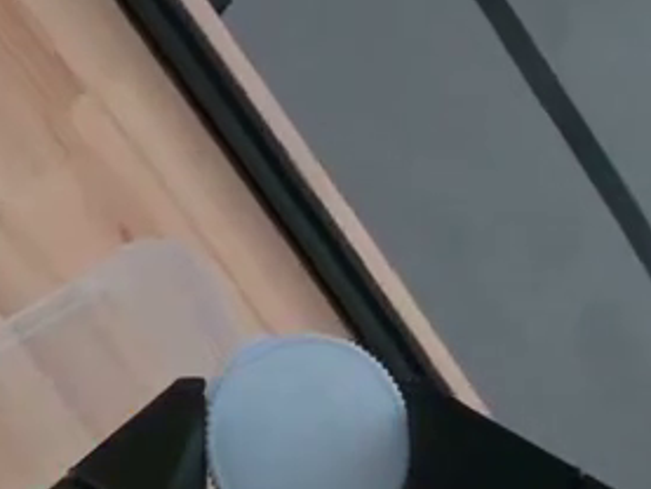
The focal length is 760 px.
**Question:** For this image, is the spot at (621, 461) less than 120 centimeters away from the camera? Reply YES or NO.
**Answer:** NO.

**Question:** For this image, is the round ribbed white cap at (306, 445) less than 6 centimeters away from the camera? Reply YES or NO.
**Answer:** NO.

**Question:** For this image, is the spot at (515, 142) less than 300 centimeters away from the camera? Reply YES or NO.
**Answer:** YES.

